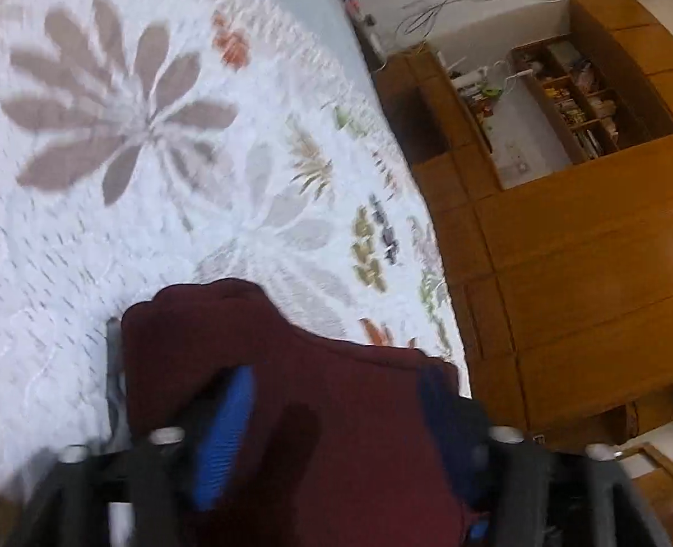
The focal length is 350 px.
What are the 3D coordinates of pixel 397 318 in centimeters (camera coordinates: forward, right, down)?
(38.1, 6.8, 5.0)

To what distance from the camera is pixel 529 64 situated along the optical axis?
186.9 centimetres

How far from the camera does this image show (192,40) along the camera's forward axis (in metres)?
0.212

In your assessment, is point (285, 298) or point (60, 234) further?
point (285, 298)

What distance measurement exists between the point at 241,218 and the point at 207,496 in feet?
0.556

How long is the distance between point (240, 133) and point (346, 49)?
0.678 metres

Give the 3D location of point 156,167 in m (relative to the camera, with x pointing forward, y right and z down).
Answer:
(0.157, -0.094, -0.056)

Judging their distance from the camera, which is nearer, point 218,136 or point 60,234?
point 60,234

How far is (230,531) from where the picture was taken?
107 millimetres

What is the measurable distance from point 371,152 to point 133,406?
47.6 centimetres

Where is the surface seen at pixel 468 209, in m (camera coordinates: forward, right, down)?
(1.577, 0.643, -0.314)

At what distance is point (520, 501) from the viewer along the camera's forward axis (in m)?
0.048

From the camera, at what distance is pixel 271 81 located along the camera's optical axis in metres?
0.299

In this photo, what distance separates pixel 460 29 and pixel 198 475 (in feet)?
8.239

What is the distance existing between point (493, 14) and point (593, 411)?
236.7 centimetres

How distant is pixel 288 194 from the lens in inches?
10.24

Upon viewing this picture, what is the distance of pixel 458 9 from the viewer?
1593 mm

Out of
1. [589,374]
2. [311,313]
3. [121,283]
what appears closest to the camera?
[121,283]

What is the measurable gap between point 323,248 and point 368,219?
0.121 m

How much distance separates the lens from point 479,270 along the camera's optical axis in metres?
1.500

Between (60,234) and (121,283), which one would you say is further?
(121,283)

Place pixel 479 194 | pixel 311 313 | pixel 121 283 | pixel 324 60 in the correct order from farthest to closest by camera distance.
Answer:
pixel 479 194
pixel 324 60
pixel 311 313
pixel 121 283

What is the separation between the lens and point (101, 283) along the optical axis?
0.113 metres
